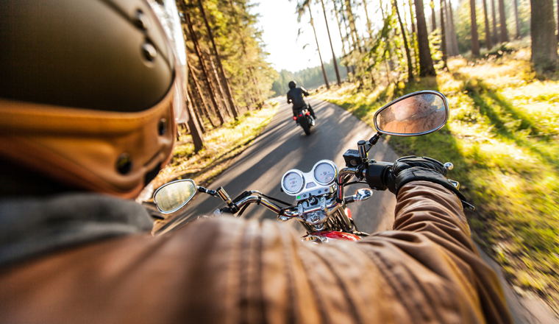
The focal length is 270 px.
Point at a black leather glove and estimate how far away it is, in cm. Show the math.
Pixel: (418, 173)
Edges: (392, 170), (463, 195)
Size in the image = √((463 - 392)² + (195 - 170)²) = 75 px
True size ≈ 13.9 cm
Distance = focal length · true size / size in the image = 270 · 13.9 / 75 = 50.0 cm
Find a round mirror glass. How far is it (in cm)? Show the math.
Pixel: (412, 115)
Edges: (375, 123), (447, 107)
Size in the image = √((447 - 375)² + (123 - 107)²) = 74 px
True size ≈ 14.1 cm
Distance = focal length · true size / size in the image = 270 · 14.1 / 74 = 51.4 cm
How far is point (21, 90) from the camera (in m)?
0.310
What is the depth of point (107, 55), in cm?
35.4
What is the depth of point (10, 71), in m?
0.312
